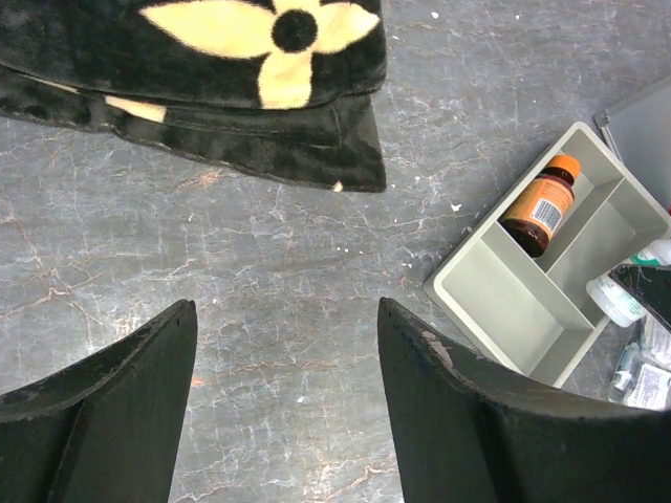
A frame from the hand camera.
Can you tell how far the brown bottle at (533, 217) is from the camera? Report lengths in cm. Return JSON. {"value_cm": 39.0}
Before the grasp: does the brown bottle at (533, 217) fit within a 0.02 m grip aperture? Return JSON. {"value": false}
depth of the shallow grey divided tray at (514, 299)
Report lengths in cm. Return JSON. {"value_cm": 42.2}
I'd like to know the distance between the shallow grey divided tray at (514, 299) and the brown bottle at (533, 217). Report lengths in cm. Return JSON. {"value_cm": 8.1}
